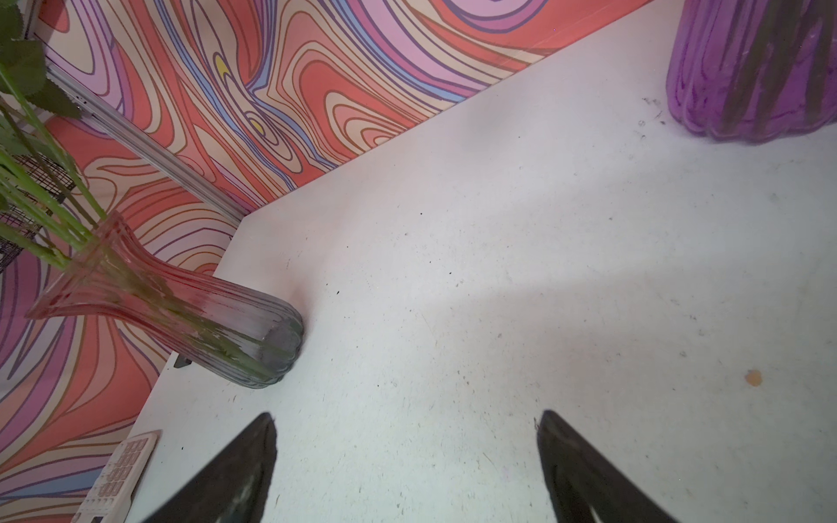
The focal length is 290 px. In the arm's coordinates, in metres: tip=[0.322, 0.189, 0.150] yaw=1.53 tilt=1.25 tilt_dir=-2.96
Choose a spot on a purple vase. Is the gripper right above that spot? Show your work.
Purple vase: pixel (748, 91)
Spot straight below the gripper: (520, 475)
Offset right in the picture ≈ 0.201 m
Offset up in the picture ≈ 0.168 m
Picture right, in the arm's axes = (cos(yaw), sin(yaw)) = (cos(1.53), sin(1.53)) = (0.041, 0.999)
Picture up, in the arm's axes = (-sin(yaw), cos(yaw)) = (-0.999, 0.041)
Move = offset right × picture right + offset up × picture up = 0.201 × (0.041, 0.999) + 0.168 × (-0.999, 0.041) = (-0.160, 0.208) m
Target = tip + move = (0.322, 0.189) + (-0.160, 0.208) = (0.162, 0.397) m
Length of the move = √((-0.160)² + 0.208²) = 0.262 m
Lined up (within 0.02 m)? 0.262 ≥ 0.02, so no
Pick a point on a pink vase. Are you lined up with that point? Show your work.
Pink vase: pixel (225, 324)
Spot straight below the gripper: (520, 475)
Offset right in the picture ≈ -0.243 m
Offset up in the picture ≈ 0.132 m
Picture right, in the arm's axes = (cos(yaw), sin(yaw)) = (cos(1.53), sin(1.53)) = (0.041, 0.999)
Picture up, in the arm's axes = (-sin(yaw), cos(yaw)) = (-0.999, 0.041)
Move = offset right × picture right + offset up × picture up = -0.243 × (0.041, 0.999) + 0.132 × (-0.999, 0.041) = (-0.142, -0.237) m
Target = tip + move = (0.322, 0.189) + (-0.142, -0.237) = (0.180, -0.048) m
Length of the move = √((-0.142)² + (-0.237)²) = 0.276 m
Lined up (within 0.02 m)? 0.276 ≥ 0.02, so no
